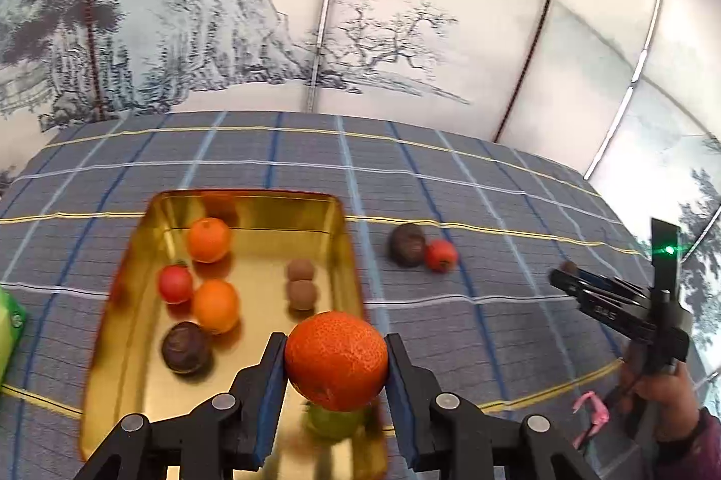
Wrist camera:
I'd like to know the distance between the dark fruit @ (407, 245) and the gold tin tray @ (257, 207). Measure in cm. 14.4 cm
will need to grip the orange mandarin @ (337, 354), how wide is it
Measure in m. 0.034 m
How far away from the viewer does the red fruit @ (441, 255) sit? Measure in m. 0.288 m
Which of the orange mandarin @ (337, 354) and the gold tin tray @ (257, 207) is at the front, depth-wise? The orange mandarin
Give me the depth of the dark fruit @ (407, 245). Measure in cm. 28.9 cm
